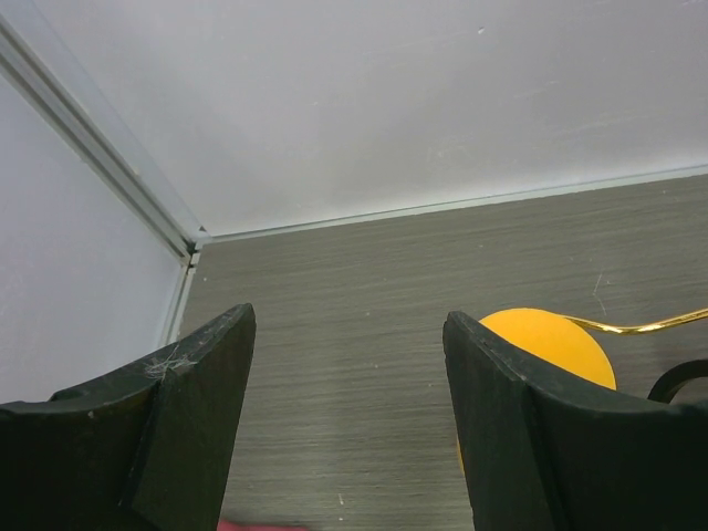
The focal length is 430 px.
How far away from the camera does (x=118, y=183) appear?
0.590m

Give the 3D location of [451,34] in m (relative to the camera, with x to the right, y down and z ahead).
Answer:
(0.102, -0.242, 0.448)

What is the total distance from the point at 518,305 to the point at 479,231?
0.122m

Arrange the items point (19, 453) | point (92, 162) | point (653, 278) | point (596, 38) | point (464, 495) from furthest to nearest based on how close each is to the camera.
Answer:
1. point (92, 162)
2. point (653, 278)
3. point (596, 38)
4. point (464, 495)
5. point (19, 453)

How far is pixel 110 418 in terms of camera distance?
62mm

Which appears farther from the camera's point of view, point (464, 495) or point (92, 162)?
point (92, 162)

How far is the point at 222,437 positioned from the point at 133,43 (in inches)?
19.36

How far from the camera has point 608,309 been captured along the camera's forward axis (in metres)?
0.483

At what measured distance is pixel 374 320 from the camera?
544mm

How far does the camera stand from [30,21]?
443 millimetres

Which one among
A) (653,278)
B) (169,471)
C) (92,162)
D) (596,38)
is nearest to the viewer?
(169,471)

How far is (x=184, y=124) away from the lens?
21.34 inches

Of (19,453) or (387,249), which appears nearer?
(19,453)

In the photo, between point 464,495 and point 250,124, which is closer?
point 464,495

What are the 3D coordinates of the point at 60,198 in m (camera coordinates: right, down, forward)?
(-0.349, -0.082, 0.509)

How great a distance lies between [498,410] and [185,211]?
0.659 metres

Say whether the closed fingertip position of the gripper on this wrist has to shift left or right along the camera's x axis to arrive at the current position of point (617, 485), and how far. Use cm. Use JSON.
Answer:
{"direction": "right", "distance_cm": 3.7}

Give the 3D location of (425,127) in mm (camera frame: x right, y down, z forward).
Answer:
(89, -174, 540)

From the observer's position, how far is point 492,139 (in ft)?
1.814

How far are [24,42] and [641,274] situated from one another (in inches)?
28.60

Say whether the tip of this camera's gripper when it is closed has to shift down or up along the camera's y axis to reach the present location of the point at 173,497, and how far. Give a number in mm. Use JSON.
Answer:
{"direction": "down", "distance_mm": 28}

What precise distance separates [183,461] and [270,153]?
0.529m

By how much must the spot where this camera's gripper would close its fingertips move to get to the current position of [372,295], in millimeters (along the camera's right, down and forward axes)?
(26, 20, 416)

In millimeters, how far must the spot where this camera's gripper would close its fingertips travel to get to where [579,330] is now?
130

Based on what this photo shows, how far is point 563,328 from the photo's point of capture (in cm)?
21.5

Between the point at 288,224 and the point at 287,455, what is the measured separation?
34.4cm

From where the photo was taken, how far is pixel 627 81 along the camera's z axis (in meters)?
0.484
